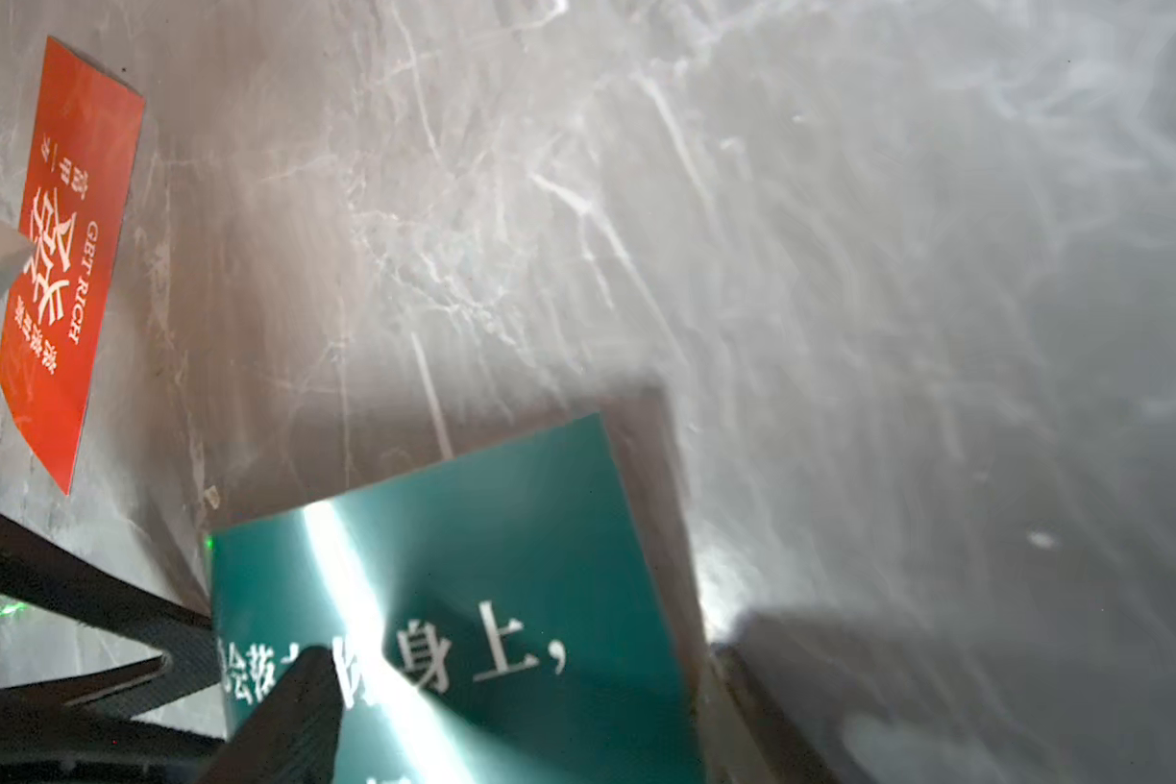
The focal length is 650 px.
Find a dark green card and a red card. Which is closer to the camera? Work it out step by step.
Dark green card: at (518, 761), depth ≈ 11.4 cm
Red card: at (88, 112), depth ≈ 23.0 cm
Compare the depths: 11.4 < 23.0
Closer to the camera: dark green card
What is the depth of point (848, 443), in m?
0.087
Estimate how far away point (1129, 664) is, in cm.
7.1
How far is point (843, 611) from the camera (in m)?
0.088
